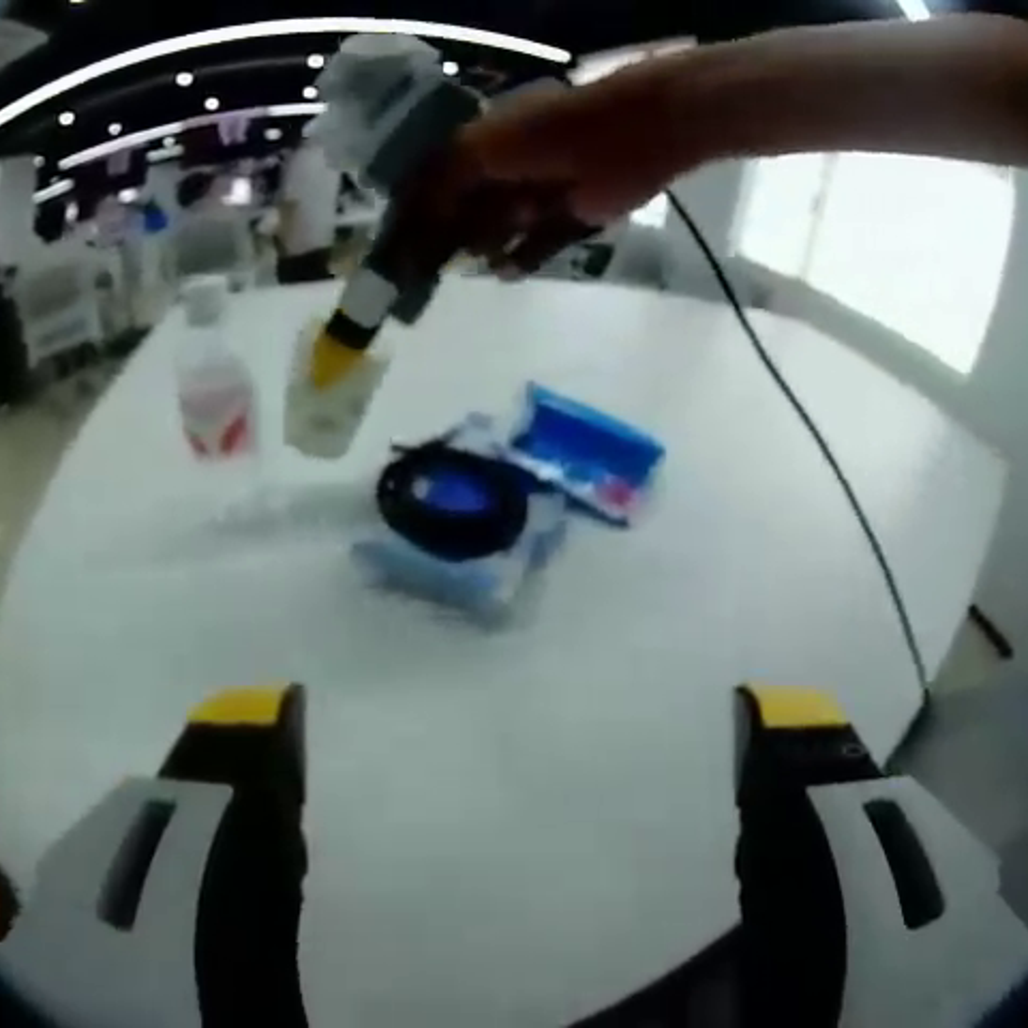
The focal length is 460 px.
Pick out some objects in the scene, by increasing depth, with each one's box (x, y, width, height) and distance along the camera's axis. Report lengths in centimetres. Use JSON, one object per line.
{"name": "clear plastic bottle", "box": [176, 276, 83, 187], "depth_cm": 22.9}
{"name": "black tape roll", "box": [377, 441, 152, 120], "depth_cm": 30.4}
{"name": "blue plastic package", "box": [505, 383, 159, 144], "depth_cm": 37.3}

